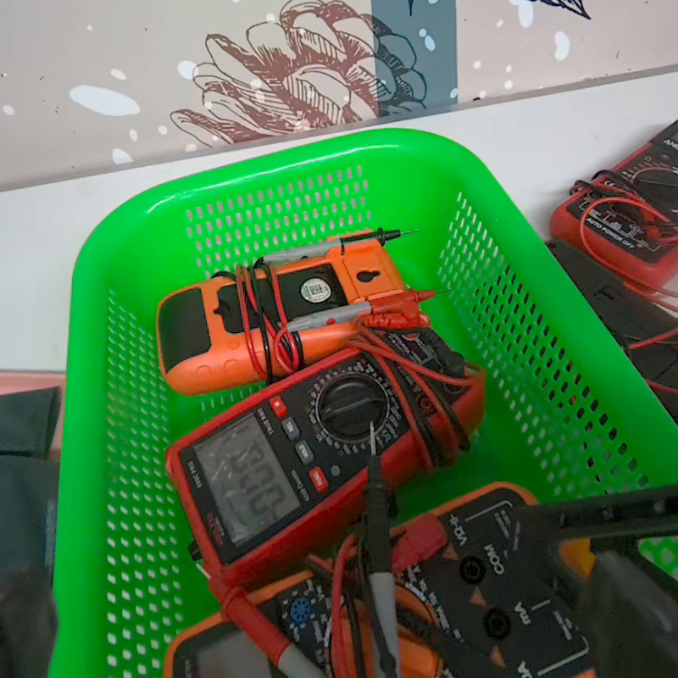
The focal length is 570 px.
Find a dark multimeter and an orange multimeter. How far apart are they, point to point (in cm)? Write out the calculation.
Dark multimeter: at (669, 171), depth ≈ 44.0 cm
Orange multimeter: at (325, 277), depth ≈ 39.3 cm
Gap across the image ≈ 27.7 cm
Depth gap = 44.0 − 39.3 = 4.7 cm
Distance = √(gap across the image² + depth gap²) = √(27.7² + 4.7²) = 28.1 cm
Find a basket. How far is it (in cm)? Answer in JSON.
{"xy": [579, 432], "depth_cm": 28.1}
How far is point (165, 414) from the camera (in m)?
0.360
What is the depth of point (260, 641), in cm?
21.0
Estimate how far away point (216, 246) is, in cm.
41.1
